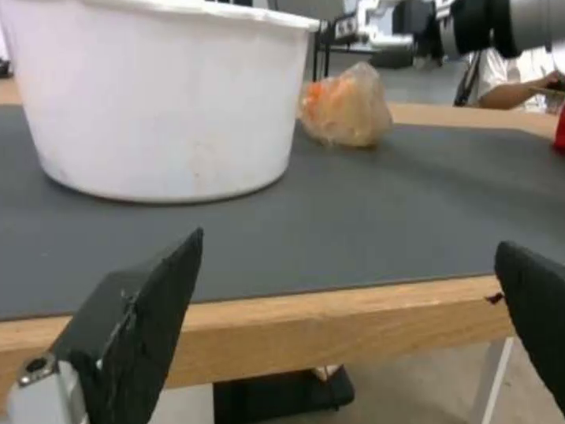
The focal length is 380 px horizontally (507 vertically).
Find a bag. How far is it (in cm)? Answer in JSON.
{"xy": [343, 109], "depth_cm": 41.9}
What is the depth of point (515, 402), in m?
1.416
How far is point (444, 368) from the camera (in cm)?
153.3
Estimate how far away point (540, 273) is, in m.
0.104
